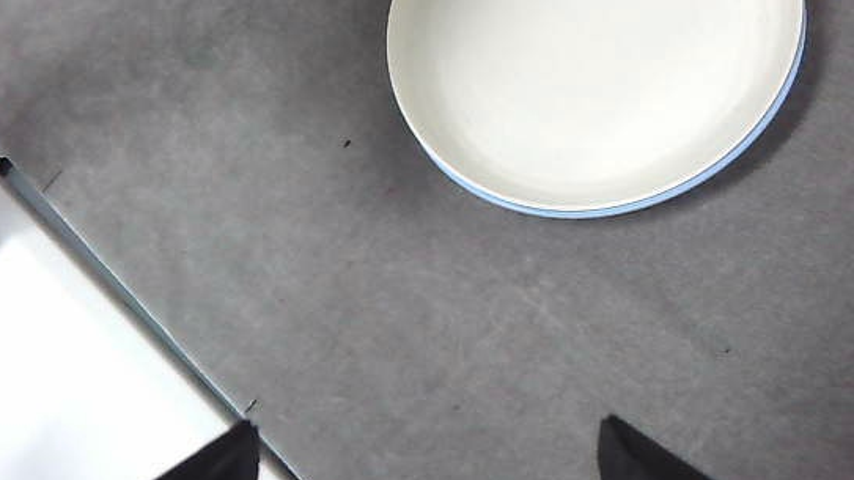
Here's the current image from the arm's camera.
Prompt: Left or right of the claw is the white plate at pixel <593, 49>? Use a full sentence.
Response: Horizontally, the white plate at pixel <593, 49> is offset from the gripper to the right.

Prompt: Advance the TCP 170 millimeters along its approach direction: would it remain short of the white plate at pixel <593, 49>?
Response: Yes

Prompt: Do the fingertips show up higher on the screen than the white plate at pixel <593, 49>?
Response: No.

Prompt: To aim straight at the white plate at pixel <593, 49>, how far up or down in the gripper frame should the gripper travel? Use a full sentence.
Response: In the wrist view, the vertical jog that puts the tool tip in line with the white plate at pixel <593, 49> is 46 millimeters up.

